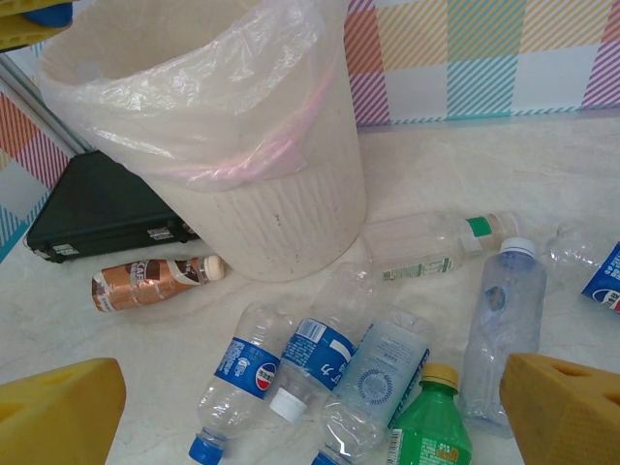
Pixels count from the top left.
If objects were handed over in order from the top of the image to the bottom, which of the brown bottle located at (134,285) or the green bottle located at (429,435) would be handed over last? the green bottle
Using pixel coordinates with the origin at the top-left corner, does the brown bottle located at (134,285) have a larger x value than the green bottle located at (429,435)? no
To tow the brown bottle located at (134,285) farther from the green bottle located at (429,435), which way should the robot drag it, left or right? left
Reading the image line by line, starting at the top like a page of text, which of the green bottle located at (429,435) or the brown bottle located at (134,285) comes earlier? the brown bottle
